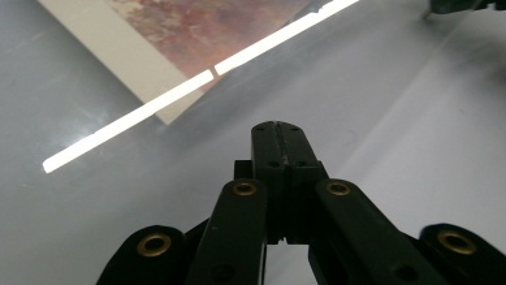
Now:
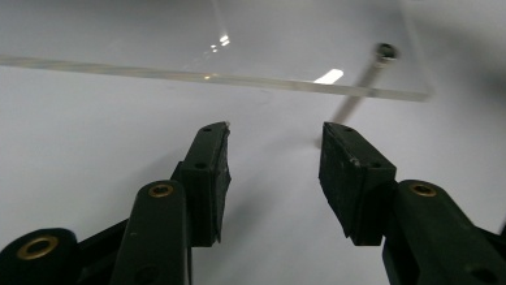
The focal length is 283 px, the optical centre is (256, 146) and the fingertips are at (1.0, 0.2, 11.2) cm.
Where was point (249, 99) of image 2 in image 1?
[334, 136]
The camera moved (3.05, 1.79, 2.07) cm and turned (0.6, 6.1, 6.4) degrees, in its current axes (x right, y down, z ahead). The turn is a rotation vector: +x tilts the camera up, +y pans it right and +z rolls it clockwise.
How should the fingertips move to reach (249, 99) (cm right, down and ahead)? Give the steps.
Match in image 1: (334, 136)
Lens distortion: small
Corrected for the turn = (334, 136) rotated by (-0.6, -6.1, -6.4) degrees = (301, 132)
Disparity in x = 301 - 249 = 52 px
Pixels from centre = 301 - 256 = 45 px
Depth = (focal length × move right - pixels from centre × move ahead) / disparity = (283 × 3.05 - 45 × 2.07) / 52 = (863.15 - 93.15) / 52 = 770 / 52 = 14.8 cm
Right of the camera = (x - centre x) × depth / focal length = (249 - 256) × 14.8 / 283 = -0.4 cm
Down from the camera = (y - centre y) × depth / focal length = (99 - 146) × 14.8 / 283 = -2.5 cm
From the fingertips = (right, down, depth) - fingertips = (-0.4, -2.5, 14.8) - (1.0, 0.2, 11.2) = (-1.4, -2.7, 3.6) cm
Would closing now pinch that exact spot? no
